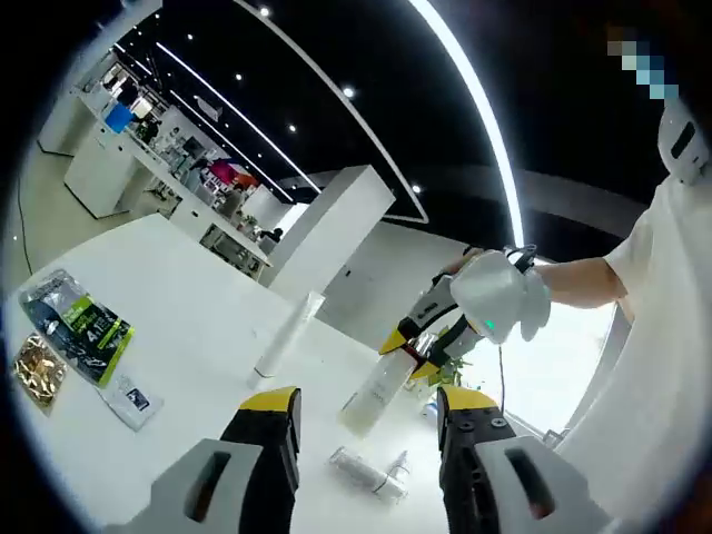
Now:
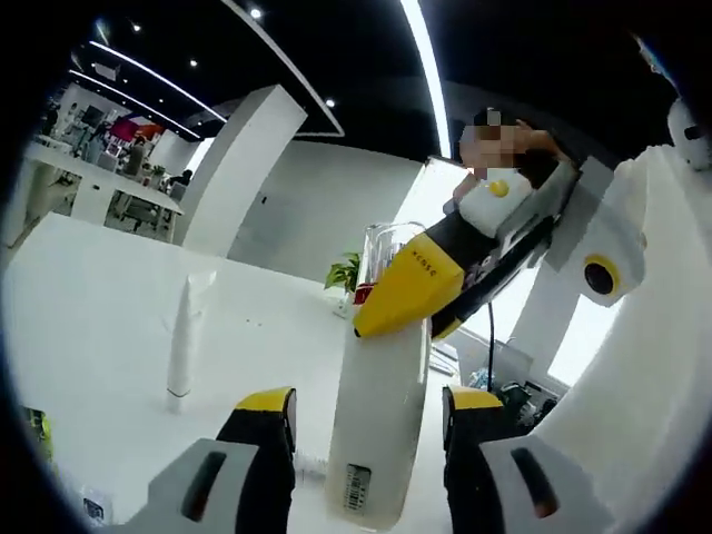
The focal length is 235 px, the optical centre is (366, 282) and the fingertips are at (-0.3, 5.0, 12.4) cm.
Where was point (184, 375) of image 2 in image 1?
[276, 360]
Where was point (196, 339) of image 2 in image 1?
[291, 344]
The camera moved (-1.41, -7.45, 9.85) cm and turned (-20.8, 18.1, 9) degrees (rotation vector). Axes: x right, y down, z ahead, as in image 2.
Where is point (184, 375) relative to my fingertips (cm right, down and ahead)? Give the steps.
Same point in image 1: (276, 360)
Lens distortion: too large to triangulate
Depth by eye ~ 18.6 cm
Right of the camera ~ -20.2 cm
Down from the camera ~ 10.3 cm
From the fingertips = (right, down, depth) - fingertips = (-20.2, 10.3, 18.6) - (-0.3, 5.0, 12.4) = (-19.9, 5.3, 6.2) cm
Would the fingertips close on that exact spot? no
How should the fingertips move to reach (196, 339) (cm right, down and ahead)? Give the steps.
Same point in image 1: (291, 344)
Lens distortion: too large to triangulate
Depth by eye ~ 19.9 cm
Right of the camera ~ -18.3 cm
Down from the camera ~ 6.2 cm
From the fingertips = (right, down, depth) - fingertips = (-18.3, 6.2, 19.9) - (-0.3, 5.0, 12.4) = (-18.0, 1.2, 7.5) cm
Would the fingertips close on that exact spot? no
